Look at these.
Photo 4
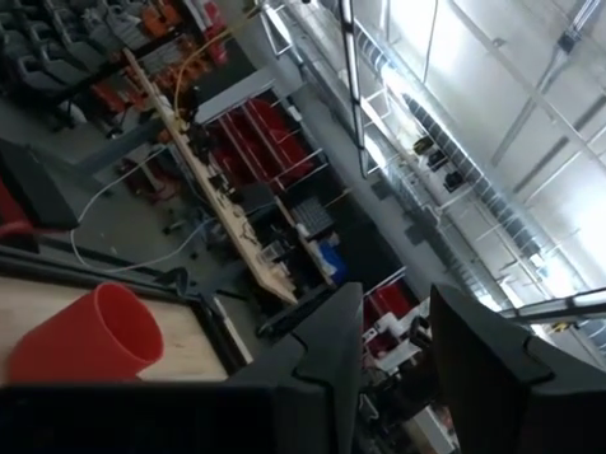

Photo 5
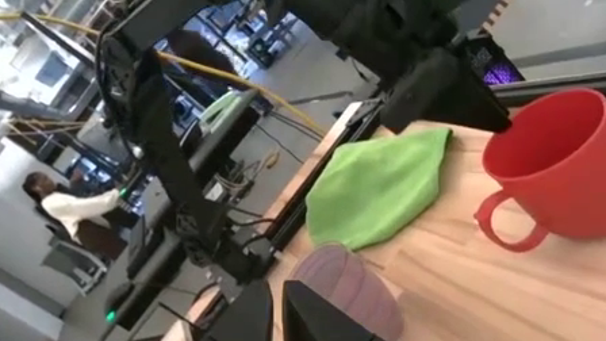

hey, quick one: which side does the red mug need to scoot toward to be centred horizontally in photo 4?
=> Right.
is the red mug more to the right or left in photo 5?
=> Right.
